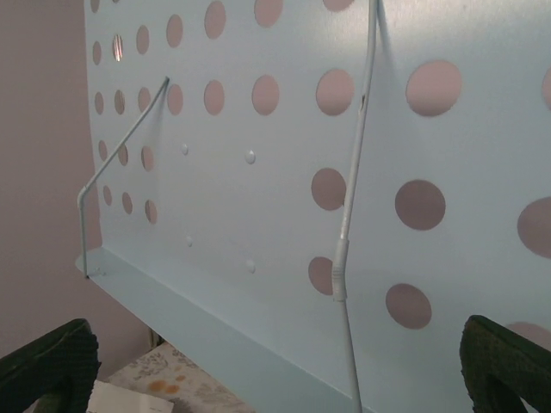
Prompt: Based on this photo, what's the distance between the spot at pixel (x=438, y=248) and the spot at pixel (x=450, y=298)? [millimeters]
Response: Approx. 20 millimetres

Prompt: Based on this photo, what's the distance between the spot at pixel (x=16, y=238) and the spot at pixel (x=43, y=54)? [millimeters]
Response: Approx. 369 millimetres

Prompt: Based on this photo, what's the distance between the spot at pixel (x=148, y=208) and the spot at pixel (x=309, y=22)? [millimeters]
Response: Approx. 196 millimetres

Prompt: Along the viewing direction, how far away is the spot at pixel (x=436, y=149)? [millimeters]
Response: Approx. 136 millimetres

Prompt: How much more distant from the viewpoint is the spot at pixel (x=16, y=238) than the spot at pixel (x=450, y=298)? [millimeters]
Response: Approx. 582 millimetres

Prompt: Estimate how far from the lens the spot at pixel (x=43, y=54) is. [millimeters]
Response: Approx. 729 millimetres

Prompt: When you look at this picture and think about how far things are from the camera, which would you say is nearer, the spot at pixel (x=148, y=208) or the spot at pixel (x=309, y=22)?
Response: The spot at pixel (x=309, y=22)

